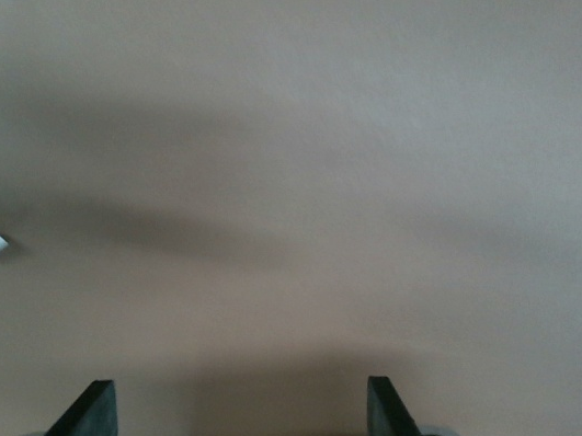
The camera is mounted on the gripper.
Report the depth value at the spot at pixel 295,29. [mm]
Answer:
305
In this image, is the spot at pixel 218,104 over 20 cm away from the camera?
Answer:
yes
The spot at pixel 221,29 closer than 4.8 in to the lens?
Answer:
no
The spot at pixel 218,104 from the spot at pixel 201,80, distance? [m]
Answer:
0.021
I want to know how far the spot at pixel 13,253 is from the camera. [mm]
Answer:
320
